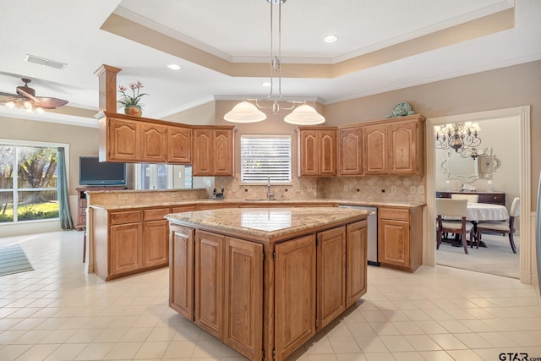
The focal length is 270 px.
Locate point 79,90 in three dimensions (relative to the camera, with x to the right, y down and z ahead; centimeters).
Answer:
(-344, -163, 480)

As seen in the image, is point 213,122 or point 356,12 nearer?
point 356,12

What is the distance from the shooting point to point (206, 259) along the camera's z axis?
2.04 metres

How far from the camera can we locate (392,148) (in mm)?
4043

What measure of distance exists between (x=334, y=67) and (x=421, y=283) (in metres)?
3.19

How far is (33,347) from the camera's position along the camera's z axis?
6.67ft

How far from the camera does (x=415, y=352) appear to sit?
196 cm

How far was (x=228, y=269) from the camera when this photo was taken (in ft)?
6.19

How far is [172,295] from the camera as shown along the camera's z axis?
241 centimetres

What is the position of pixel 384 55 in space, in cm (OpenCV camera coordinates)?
(150, -166, 353)

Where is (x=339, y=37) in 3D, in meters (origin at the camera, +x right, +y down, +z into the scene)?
(0.88, -1.82, 3.39)

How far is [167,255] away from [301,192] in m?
2.50

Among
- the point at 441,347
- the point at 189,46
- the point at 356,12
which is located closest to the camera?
the point at 441,347

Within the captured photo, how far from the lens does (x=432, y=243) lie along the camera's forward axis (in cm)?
399

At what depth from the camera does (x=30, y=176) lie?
6.34 metres

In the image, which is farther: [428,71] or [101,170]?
[101,170]

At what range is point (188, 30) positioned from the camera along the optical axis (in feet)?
10.6

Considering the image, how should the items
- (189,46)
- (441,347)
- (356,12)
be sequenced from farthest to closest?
(189,46)
(356,12)
(441,347)

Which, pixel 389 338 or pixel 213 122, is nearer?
pixel 389 338

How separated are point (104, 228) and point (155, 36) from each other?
96.0 inches

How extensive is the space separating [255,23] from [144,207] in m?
2.71

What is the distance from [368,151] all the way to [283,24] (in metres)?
2.30

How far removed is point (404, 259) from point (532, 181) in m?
1.77
